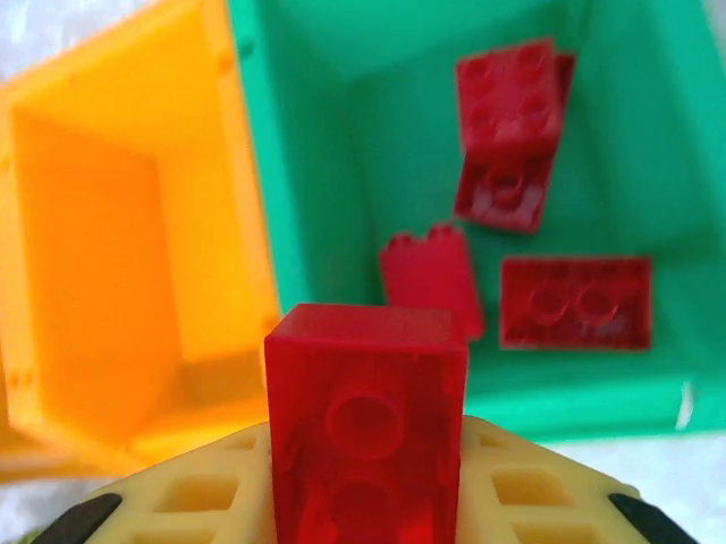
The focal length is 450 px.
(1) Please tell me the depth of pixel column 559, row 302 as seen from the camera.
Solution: 0.156 metres.
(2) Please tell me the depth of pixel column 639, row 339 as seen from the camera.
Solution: 0.146 metres.
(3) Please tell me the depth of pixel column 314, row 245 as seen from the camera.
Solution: 0.143 metres.
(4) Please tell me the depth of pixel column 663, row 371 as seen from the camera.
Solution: 0.131 metres.
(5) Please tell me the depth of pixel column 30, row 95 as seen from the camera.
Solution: 0.182 metres.
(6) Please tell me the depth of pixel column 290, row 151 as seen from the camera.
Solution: 0.141 metres.
